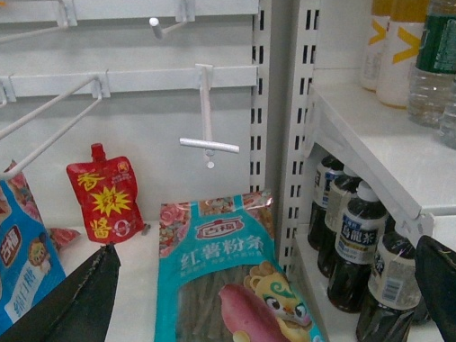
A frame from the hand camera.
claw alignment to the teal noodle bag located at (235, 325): left by 0 centimeters and down by 28 centimeters
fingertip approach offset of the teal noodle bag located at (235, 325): 19 centimeters
